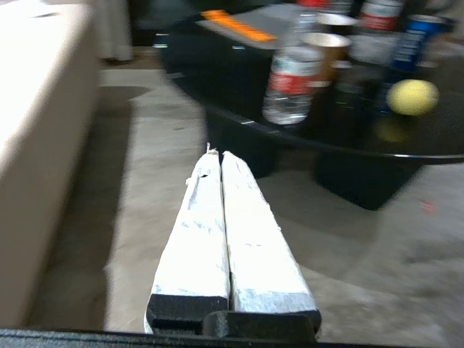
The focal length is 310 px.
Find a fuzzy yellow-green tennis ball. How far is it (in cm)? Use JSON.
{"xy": [413, 93], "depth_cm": 57.3}
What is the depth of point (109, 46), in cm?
177.2
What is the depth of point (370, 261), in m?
0.864
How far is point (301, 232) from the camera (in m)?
0.931
